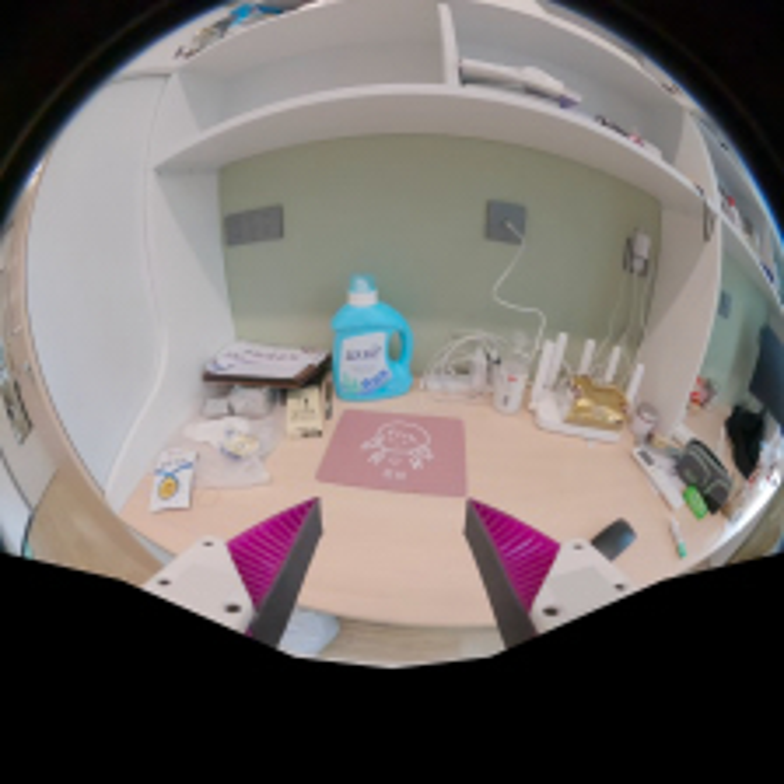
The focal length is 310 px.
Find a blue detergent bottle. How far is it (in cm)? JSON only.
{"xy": [362, 369], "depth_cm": 65.9}
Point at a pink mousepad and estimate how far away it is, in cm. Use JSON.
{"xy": [400, 453], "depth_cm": 56.5}
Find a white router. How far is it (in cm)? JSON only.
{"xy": [544, 411], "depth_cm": 62.1}
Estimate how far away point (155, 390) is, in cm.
50.6
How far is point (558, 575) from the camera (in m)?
0.076
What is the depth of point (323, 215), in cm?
60.8
